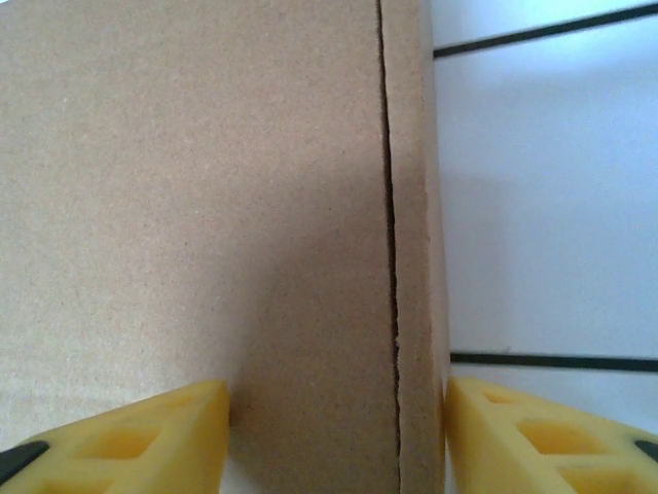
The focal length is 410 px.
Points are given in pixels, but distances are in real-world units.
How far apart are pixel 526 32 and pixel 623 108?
0.122 ft

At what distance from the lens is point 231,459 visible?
103mm

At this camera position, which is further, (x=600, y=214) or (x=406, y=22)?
(x=600, y=214)

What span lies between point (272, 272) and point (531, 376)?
81mm

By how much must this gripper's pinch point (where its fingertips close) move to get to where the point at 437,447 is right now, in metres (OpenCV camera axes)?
(0.020, 0.005, -0.012)

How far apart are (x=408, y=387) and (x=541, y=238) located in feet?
0.22

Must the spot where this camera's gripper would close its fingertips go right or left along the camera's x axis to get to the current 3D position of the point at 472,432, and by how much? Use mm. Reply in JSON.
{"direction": "right", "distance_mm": 25}

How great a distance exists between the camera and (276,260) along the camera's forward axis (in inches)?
4.17

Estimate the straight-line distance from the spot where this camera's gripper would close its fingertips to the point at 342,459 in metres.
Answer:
0.01

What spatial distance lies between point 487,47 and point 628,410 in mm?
115

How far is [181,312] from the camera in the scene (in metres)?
0.11

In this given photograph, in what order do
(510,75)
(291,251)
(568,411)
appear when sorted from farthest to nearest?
(510,75) > (291,251) > (568,411)

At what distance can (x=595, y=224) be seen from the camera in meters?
0.12

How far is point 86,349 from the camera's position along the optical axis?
4.63 inches

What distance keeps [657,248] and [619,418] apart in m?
0.05

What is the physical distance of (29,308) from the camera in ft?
0.42

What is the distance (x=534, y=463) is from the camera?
0.06 meters

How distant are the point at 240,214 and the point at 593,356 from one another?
10.6cm

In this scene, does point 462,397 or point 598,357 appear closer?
point 462,397

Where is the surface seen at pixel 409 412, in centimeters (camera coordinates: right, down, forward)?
(1.7, 3.3, 8.3)

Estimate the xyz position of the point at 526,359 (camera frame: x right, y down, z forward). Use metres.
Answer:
(0.058, 0.032, 0.119)

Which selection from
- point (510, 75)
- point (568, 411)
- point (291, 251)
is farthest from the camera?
point (510, 75)

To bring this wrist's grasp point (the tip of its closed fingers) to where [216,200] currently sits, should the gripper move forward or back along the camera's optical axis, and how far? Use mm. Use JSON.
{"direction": "forward", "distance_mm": 20}

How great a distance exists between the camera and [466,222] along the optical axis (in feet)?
0.42

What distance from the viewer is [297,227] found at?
0.10m

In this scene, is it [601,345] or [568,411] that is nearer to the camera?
[568,411]

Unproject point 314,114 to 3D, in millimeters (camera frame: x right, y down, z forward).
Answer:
(-4, -36, 106)
